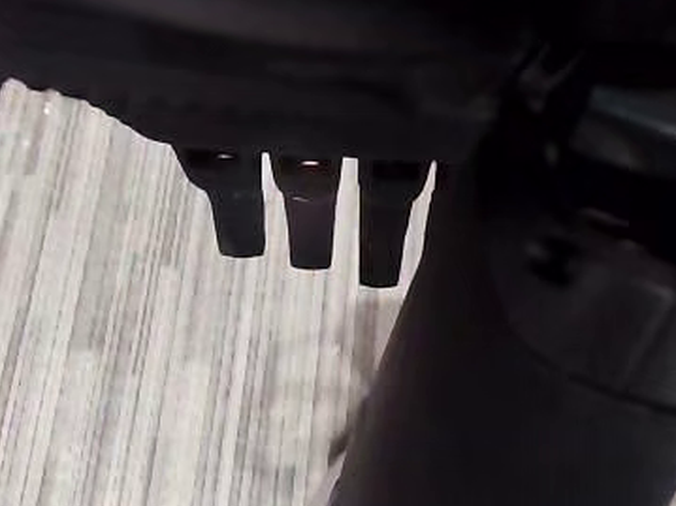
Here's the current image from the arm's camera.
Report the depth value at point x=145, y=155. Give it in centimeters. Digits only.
70.2
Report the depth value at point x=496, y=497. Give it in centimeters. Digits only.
6.2
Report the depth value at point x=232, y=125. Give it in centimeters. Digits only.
7.0
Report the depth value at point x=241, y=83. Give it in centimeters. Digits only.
6.2
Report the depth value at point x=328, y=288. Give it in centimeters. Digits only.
64.7
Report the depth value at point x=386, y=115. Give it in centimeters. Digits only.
6.4
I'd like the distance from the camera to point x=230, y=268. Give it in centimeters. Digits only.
65.7
